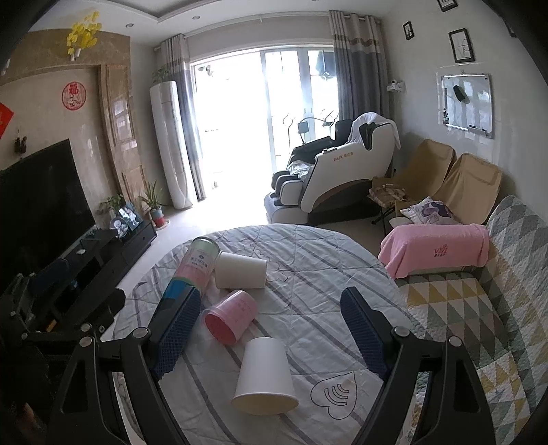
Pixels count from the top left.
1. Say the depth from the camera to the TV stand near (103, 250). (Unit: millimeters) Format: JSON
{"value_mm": 1364}
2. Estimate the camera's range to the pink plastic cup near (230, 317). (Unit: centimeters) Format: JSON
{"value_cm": 26.6}
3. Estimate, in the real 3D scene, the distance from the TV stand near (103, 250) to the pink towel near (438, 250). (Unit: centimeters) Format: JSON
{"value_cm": 221.5}
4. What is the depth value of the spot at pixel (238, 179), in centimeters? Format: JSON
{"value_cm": 322.5}
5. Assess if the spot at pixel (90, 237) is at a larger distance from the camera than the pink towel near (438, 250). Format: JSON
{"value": true}
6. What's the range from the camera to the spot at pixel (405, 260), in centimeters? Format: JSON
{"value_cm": 70.5}
